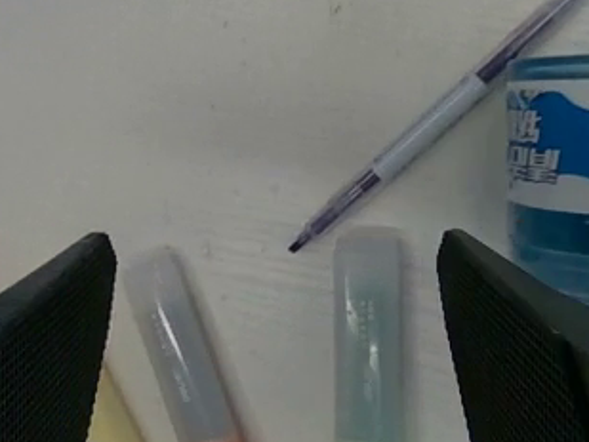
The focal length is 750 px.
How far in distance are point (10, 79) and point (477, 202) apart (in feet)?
0.647

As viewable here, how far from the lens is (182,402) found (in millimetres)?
297

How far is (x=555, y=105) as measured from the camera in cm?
19.6

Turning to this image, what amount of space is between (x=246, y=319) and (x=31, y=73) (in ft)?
0.444

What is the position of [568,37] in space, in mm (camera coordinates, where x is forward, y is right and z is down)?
(245, 91, -61)

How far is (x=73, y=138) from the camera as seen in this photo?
30.6 cm

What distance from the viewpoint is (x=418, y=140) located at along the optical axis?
261 mm

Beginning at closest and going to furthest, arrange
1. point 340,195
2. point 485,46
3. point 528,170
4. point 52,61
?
point 528,170 < point 485,46 < point 340,195 < point 52,61

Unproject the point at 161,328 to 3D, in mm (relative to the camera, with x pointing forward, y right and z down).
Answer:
(295, -52, 41)

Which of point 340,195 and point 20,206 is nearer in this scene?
point 340,195

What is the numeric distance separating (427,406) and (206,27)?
0.163m

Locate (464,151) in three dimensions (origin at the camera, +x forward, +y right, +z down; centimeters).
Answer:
(26.2, 5.9, -2.5)

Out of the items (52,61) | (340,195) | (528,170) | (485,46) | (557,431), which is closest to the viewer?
(557,431)

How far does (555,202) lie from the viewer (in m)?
0.200

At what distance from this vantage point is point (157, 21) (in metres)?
0.287

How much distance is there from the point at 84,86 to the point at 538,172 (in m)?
0.185

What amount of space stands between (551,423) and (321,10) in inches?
8.04

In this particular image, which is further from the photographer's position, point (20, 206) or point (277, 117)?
point (20, 206)

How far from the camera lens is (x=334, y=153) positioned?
10.83 inches

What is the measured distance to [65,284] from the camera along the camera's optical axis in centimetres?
11.8

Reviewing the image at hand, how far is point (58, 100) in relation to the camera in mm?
306

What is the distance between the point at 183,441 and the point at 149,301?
0.182 ft
